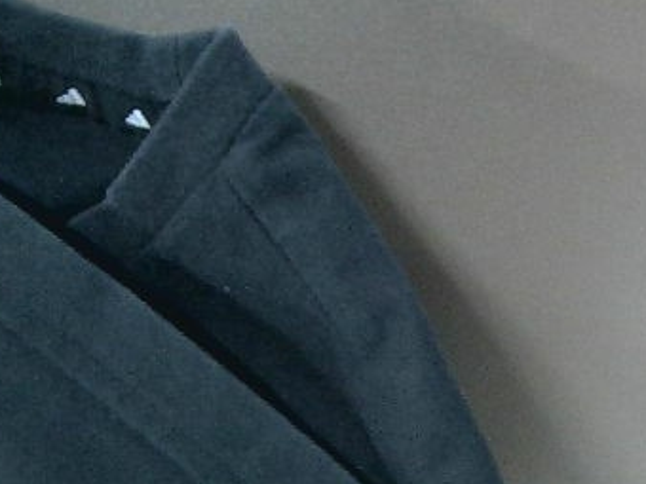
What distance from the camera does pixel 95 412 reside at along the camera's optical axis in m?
0.186

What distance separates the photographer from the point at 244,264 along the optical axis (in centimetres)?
18.6

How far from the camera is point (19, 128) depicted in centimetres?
21.0

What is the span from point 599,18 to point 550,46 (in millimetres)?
13

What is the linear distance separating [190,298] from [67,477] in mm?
44

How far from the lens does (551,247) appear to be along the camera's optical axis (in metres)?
0.209

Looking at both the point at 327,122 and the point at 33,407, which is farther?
the point at 327,122

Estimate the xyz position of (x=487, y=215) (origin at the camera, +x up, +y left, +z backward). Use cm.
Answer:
(0.7, -4.0, -21.0)

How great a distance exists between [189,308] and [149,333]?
10mm

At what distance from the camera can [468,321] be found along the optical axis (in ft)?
0.707

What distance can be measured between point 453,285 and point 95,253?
83 millimetres

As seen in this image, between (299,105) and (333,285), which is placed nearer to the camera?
(333,285)

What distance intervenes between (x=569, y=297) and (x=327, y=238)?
68mm

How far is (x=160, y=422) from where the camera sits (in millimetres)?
183

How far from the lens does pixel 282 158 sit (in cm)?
18.2

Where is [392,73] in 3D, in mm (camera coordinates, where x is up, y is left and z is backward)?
(40, -16, -208)

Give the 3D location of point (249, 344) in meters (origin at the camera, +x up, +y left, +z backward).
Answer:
(-0.022, 0.015, -0.189)

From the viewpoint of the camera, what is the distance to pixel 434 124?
20.9 centimetres

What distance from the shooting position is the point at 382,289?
0.586 ft

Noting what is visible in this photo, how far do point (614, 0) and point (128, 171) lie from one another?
115 mm

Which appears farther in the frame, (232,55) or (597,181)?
(597,181)
